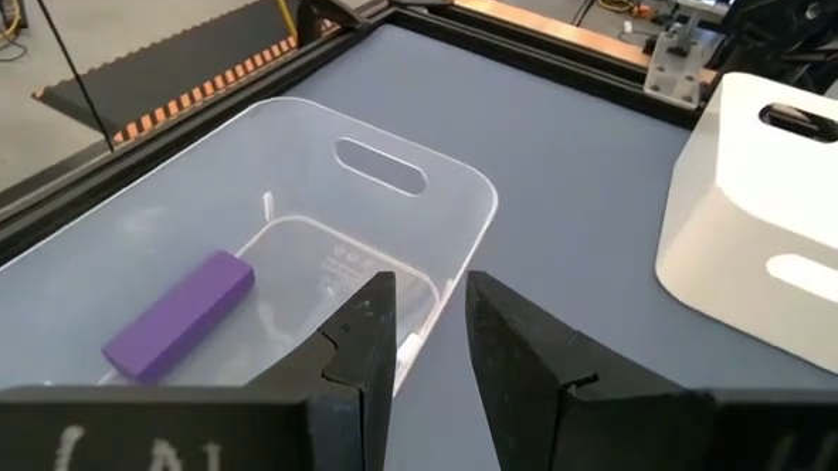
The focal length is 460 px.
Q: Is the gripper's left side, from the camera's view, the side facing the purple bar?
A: yes
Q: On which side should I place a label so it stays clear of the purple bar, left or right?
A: right
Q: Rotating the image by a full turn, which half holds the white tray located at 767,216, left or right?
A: right
